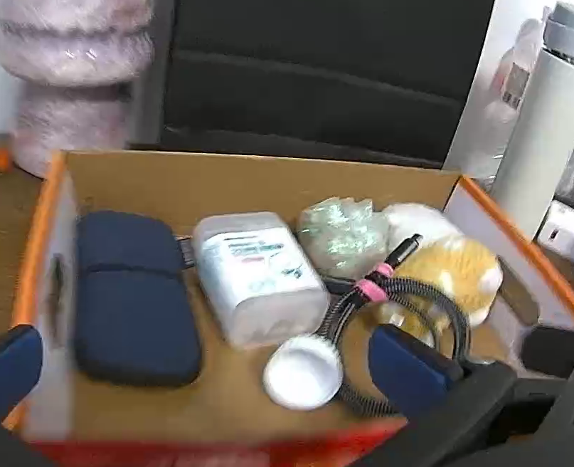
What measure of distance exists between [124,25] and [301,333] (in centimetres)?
24.9

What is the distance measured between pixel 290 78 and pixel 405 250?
160 mm

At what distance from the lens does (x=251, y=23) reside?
0.373 metres

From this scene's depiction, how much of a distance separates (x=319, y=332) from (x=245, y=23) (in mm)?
227

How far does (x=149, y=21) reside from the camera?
0.383m

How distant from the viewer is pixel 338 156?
0.446 metres

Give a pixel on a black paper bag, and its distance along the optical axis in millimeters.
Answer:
[334, 8], 377 millimeters

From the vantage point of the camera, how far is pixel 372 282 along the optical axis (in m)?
0.331

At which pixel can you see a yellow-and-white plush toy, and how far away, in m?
(462, 271), 0.345 m

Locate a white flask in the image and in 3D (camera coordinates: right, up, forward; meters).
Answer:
(548, 122), at (0.236, 0.094, 0.428)

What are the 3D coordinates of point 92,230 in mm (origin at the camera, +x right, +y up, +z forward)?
(-124, 1, 324)

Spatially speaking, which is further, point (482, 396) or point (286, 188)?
point (286, 188)

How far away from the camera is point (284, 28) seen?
0.381 metres

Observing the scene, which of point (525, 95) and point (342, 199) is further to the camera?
point (525, 95)

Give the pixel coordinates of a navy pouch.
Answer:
(135, 300)

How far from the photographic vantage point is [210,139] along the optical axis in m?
0.418

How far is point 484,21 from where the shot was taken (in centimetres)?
38.7

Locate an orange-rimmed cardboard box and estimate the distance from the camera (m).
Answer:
[562,285], 0.325 m

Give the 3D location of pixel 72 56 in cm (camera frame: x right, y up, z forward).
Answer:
(-15.1, 12.7, 34.4)

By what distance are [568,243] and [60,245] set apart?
18.77 inches

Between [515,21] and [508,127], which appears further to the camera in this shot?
[508,127]

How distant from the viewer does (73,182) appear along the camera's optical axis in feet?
1.113

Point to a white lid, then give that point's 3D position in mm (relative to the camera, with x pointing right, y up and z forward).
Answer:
(302,374), at (10, -78, 288)
